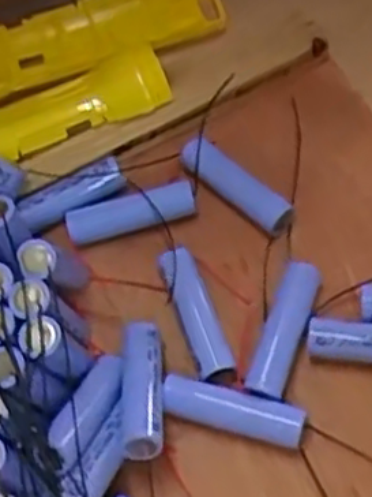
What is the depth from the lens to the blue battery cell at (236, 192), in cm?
42.7
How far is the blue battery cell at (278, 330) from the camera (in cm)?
40.5
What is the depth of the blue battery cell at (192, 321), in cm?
40.8
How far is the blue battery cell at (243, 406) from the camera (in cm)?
38.7
